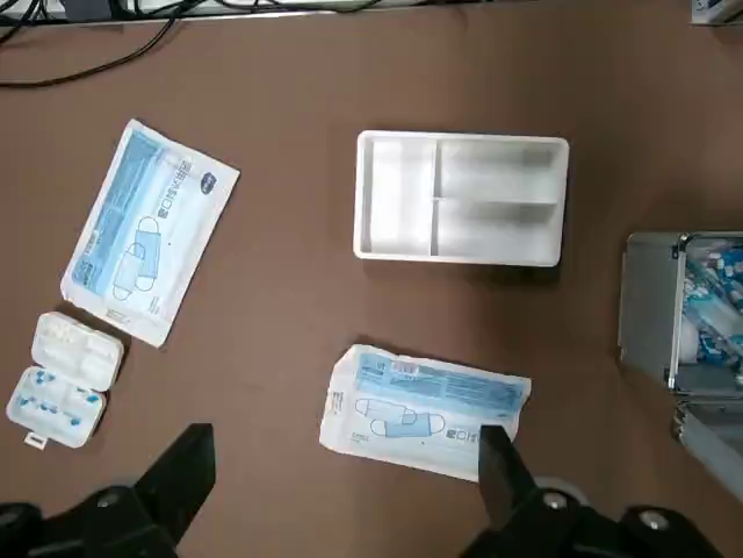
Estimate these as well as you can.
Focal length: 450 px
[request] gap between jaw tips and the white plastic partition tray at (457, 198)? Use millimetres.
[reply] The gap between the jaw tips and the white plastic partition tray at (457, 198) is about 425 mm.
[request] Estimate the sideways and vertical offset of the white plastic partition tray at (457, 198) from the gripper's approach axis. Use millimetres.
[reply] The in-plane displacement from the gripper axis to the white plastic partition tray at (457, 198) amounts to 102 mm right and 105 mm up.
